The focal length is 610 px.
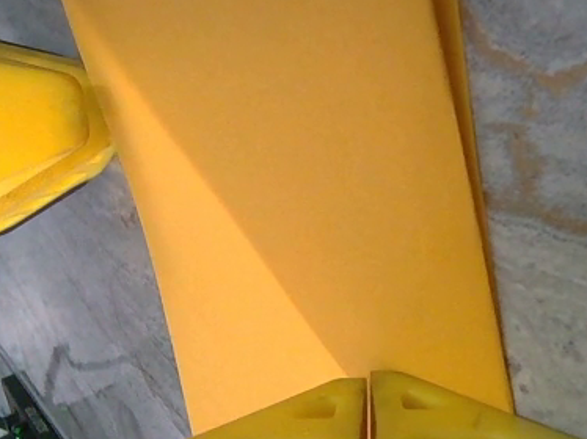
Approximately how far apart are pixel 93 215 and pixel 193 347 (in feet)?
0.223

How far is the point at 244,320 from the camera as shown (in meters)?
0.130

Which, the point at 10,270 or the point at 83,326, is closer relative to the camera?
the point at 83,326

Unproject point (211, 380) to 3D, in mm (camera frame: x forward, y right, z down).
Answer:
(154, -19, 39)

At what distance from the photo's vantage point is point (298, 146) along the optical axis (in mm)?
94

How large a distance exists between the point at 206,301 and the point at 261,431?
6.9cm

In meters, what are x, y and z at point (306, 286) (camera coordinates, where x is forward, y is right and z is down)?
(0.104, 0.002, 0.011)

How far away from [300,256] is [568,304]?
4.9 cm

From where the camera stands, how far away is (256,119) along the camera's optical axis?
10.1 centimetres

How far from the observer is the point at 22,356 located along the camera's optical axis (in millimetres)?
452

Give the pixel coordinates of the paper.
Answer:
(269, 30)

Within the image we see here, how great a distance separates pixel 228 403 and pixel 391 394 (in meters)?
0.076

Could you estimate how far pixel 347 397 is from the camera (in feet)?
0.272

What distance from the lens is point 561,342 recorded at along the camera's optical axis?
66 mm

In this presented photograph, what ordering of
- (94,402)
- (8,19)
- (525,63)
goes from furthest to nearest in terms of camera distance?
1. (94,402)
2. (8,19)
3. (525,63)

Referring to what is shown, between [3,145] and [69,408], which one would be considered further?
[69,408]

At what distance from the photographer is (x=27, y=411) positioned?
1.555 feet

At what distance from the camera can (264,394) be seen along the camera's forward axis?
5.23 inches
